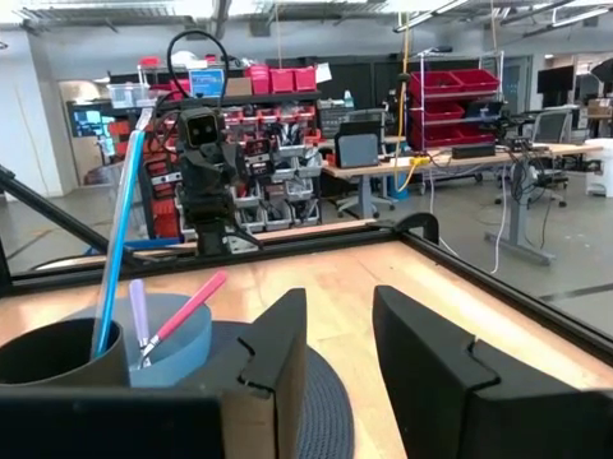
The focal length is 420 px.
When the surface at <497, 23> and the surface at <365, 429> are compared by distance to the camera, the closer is the surface at <365, 429>.
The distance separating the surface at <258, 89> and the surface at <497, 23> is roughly 4.292 metres.
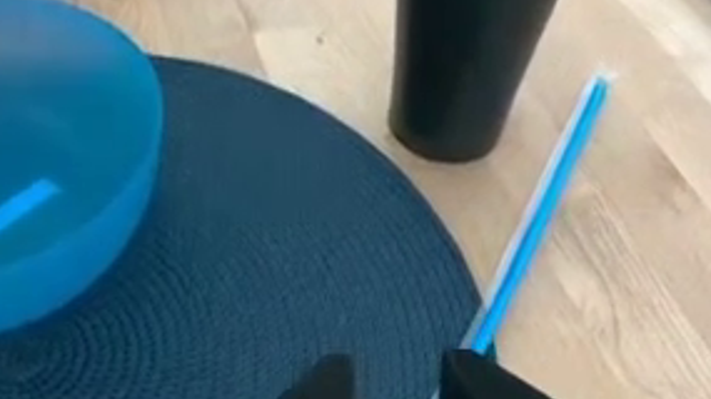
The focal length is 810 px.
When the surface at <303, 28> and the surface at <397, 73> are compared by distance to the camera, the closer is the surface at <397, 73>.
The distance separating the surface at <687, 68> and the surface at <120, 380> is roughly 0.363 metres.
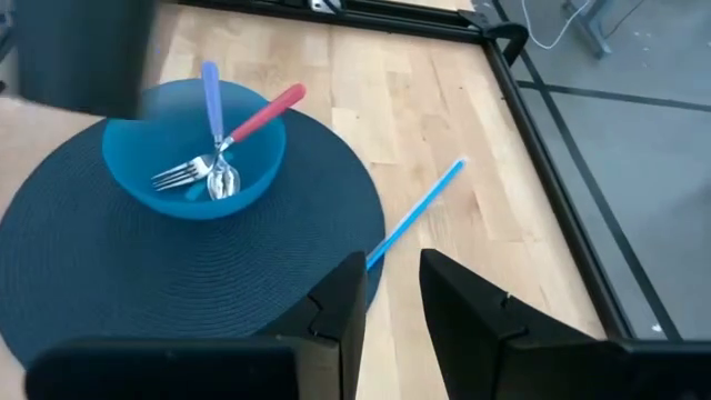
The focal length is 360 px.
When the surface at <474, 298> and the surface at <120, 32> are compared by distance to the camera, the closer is the surface at <474, 298>.
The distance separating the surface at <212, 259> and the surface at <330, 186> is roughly 0.157 metres.
